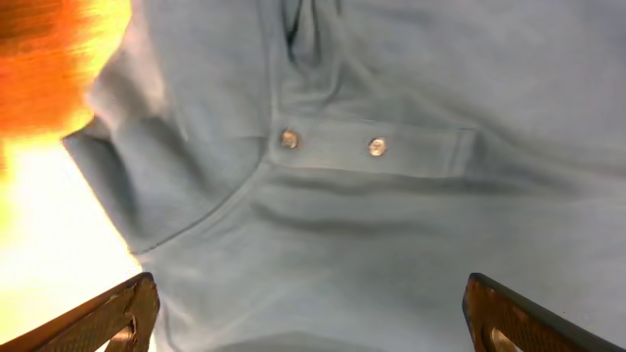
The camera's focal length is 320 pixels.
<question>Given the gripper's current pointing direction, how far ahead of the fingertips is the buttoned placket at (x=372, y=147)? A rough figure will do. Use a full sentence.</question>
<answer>Measured along the approach axis, the fingertips are short of the buttoned placket at (x=372, y=147) by 14 cm.</answer>
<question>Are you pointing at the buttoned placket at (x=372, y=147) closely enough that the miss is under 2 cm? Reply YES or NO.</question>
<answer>NO</answer>
